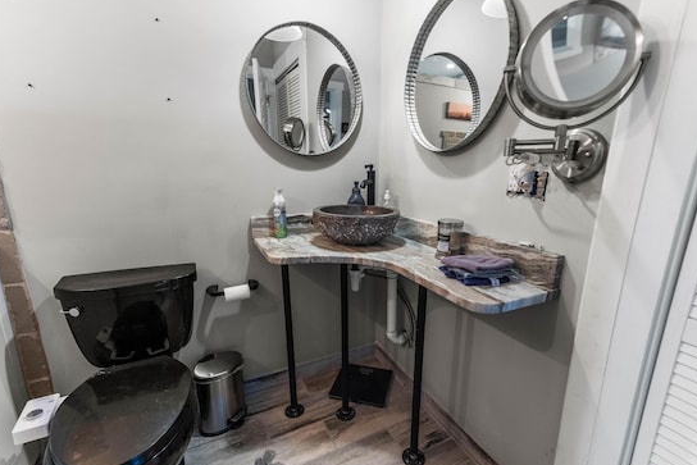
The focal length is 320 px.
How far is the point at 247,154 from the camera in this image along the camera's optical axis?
1503 millimetres

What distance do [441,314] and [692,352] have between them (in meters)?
0.86

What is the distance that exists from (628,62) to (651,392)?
758 mm

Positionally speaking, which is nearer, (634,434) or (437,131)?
(634,434)

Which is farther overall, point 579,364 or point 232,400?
point 232,400

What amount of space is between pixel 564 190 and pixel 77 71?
1711mm

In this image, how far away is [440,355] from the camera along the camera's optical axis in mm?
1455

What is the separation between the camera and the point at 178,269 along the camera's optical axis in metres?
1.35

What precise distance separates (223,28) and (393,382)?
6.29ft

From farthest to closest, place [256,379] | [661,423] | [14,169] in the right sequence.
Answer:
[256,379] → [14,169] → [661,423]

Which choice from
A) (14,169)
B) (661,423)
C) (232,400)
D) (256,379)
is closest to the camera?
(661,423)

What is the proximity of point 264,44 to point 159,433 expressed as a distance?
1504mm

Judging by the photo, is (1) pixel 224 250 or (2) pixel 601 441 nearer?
(2) pixel 601 441

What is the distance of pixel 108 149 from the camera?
1.31 meters

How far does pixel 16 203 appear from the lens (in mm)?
1234

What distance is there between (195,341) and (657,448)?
1.73 m

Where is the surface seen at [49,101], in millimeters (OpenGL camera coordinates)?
(-1078, 469, -1218)

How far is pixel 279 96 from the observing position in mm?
1505

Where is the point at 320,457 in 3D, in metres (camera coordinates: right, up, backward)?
(-0.11, -0.96, -1.30)

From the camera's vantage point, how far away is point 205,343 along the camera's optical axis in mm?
1589

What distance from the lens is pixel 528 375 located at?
103 centimetres

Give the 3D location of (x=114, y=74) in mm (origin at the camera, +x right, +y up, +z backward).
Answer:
(-889, 598, -1280)

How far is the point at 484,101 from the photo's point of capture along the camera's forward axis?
108 cm
